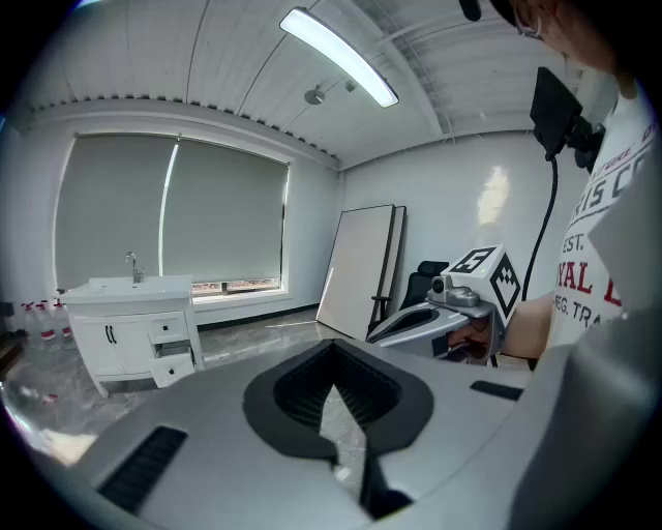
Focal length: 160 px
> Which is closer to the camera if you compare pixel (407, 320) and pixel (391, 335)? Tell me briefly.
The nearer one is pixel (391, 335).
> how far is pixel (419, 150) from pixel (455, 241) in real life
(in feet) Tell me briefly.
Roughly 4.9 ft.
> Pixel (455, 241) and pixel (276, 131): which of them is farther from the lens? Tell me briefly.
That would be pixel (276, 131).
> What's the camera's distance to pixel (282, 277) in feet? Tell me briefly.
Close to 8.7 ft.
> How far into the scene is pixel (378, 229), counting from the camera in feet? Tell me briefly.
Approximately 6.8 ft.
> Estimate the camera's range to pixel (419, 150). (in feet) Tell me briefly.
The depth is 6.3 ft.
